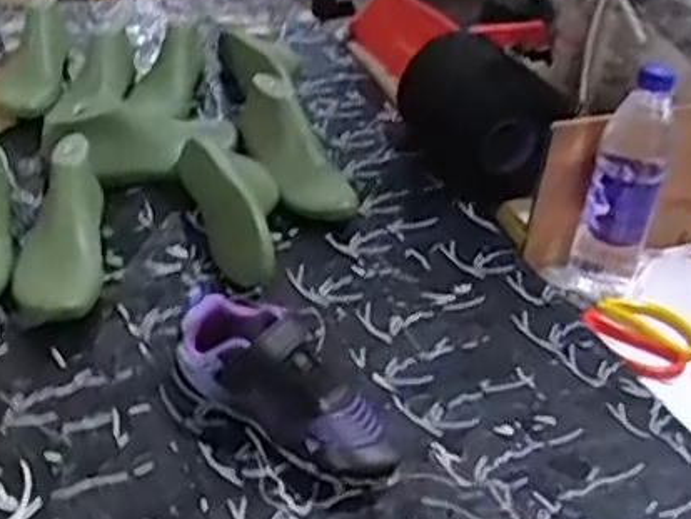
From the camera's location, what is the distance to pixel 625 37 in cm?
101.4

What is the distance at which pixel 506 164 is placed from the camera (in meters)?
1.094

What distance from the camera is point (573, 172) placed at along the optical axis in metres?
0.908

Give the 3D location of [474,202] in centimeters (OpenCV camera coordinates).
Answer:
(14.2, -6.2, 104.8)

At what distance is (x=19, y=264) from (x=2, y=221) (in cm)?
6.5

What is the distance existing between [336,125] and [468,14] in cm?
62.5

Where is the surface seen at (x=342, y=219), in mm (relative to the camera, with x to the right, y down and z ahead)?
(-3, -40, 959)

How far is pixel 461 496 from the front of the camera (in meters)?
0.693

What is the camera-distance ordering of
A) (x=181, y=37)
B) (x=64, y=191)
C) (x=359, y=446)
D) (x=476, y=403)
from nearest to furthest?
(x=359, y=446), (x=476, y=403), (x=64, y=191), (x=181, y=37)

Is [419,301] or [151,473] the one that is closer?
[151,473]

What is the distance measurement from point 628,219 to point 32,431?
57.3 cm

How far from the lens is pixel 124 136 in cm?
94.5

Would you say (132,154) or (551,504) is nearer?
(551,504)

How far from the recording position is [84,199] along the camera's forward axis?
85.5cm

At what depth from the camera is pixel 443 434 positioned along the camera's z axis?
0.736 metres

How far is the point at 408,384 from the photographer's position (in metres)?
0.781

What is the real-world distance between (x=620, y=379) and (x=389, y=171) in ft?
1.253

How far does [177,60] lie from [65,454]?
56.4 centimetres

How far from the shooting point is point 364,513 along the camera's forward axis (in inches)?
25.89

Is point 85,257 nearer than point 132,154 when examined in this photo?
Yes

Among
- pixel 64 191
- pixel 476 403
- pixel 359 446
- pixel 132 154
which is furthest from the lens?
pixel 132 154

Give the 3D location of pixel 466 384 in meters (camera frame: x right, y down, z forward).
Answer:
(0.100, 0.103, 0.796)

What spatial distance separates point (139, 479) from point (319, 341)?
0.677 ft
